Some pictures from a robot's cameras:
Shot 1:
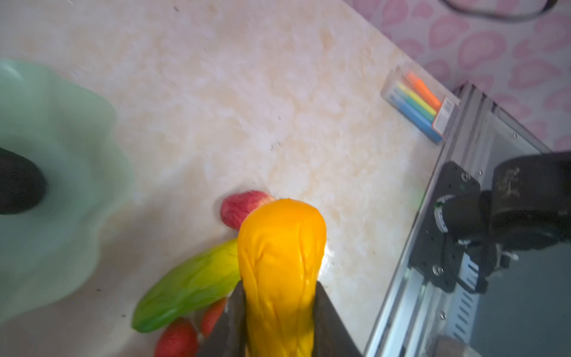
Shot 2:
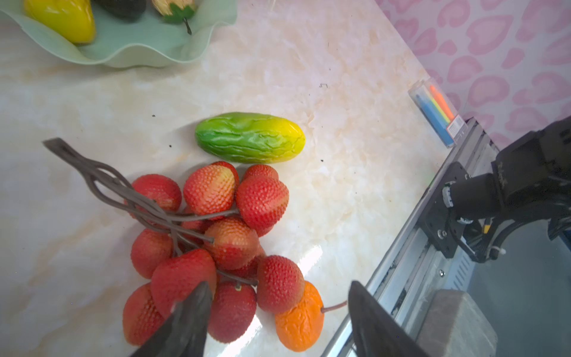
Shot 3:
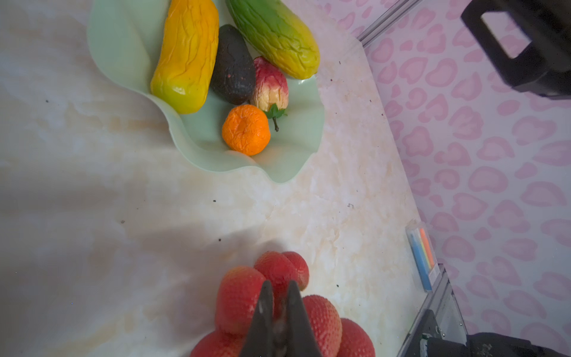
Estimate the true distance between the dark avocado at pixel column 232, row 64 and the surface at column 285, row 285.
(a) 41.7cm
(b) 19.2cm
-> b
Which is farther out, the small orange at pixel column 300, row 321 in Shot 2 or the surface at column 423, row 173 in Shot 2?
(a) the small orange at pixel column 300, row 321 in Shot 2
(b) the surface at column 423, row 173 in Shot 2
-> b
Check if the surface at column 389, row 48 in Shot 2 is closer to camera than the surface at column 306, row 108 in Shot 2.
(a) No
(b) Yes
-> a
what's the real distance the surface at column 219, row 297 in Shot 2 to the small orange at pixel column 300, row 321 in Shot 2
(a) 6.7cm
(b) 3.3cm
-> a
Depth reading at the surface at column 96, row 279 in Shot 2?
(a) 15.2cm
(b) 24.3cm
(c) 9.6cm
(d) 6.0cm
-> a
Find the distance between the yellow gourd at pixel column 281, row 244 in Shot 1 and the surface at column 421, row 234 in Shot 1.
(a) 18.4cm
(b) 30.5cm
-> b
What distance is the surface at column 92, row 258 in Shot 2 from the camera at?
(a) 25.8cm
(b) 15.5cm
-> b
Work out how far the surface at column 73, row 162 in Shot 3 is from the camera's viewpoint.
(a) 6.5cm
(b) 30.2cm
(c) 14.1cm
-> c
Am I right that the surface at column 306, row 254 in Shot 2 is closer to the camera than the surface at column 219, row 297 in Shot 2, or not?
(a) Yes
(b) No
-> b
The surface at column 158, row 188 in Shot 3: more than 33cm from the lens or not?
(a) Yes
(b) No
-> b
